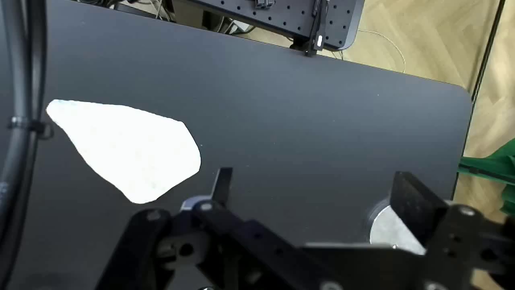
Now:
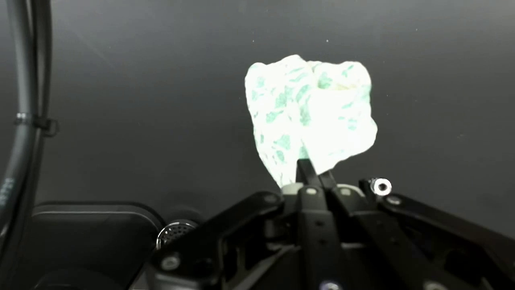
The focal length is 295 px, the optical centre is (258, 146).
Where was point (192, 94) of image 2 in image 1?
[67, 181]
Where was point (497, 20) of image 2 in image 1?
[333, 143]
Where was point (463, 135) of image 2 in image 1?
[307, 227]
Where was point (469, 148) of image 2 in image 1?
[311, 237]
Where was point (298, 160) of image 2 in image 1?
moved
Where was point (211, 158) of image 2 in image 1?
[81, 242]
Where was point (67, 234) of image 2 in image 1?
out of view
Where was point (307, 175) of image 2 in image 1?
on the gripper
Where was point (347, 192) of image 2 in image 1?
on the gripper
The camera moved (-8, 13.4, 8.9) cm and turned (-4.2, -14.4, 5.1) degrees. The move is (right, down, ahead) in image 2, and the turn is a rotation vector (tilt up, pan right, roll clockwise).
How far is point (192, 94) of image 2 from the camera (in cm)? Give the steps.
Match in image 1: (67, 181)
Lens distortion: small
Without the rotation = (67, 181) rotated by (4.2, 14.4, -5.1) degrees = (162, 168)
Disparity in y = 168 - 94 = 74 px
Pixels from centre = 168 - 146 = 22 px
Depth = (focal length · move down - pixels from centre · move ahead) / disparity = (295 · 13.4 - 22 · 8.9) / 74 = (3953 - 195.8) / 74 = 3757.2 / 74 = 50.8 cm
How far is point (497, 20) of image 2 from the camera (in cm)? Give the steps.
Match in image 1: (333, 143)
Lens distortion: small
Without the rotation = (333, 143) rotated by (4.2, 14.4, -5.1) degrees = (418, 109)
Disparity in y = 109 - 20 = 89 px
Pixels from centre = 109 - 146 = -37 px
Depth = (focal length · move down - pixels from centre · move ahead) / disparity = (295 · 13.4 - (-37) · 8.9) / 89 = (3953 - (-329.3)) / 89 = 4282.3 / 89 = 48.1 cm
